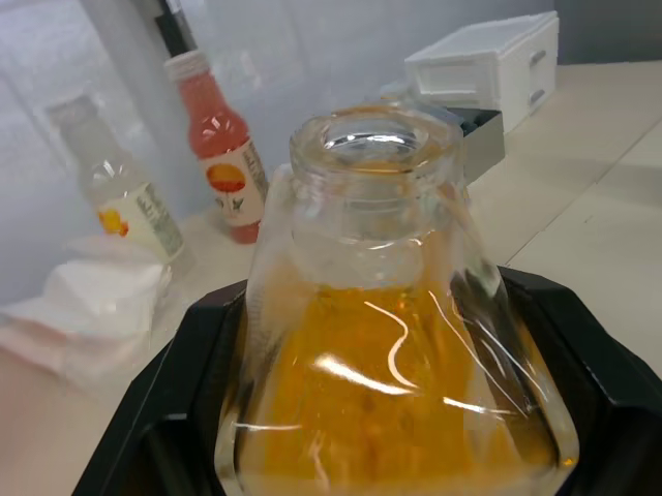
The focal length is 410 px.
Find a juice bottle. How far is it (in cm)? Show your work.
Position in the image: (219, 138)
Edges: (197, 157), (248, 134)
Size in pixels = √((248 − 197)² + (157 − 134)²) = 56 px
Real size ≈ 5.9 cm
Depth = focal length × real size / size in pixels = 410 × 5.9 / 56 = 43.2 cm
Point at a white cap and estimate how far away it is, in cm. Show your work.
Position in the image: (189, 64)
Edges: (167, 72), (206, 58)
Size in pixels = √((206 − 167)² + (72 − 58)²) = 41 px
Real size ≈ 3.9 cm
Depth = focal length × real size / size in pixels = 410 × 3.9 / 41 = 39.0 cm
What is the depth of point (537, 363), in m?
0.07
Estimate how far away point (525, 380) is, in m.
0.07
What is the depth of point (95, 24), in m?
0.53
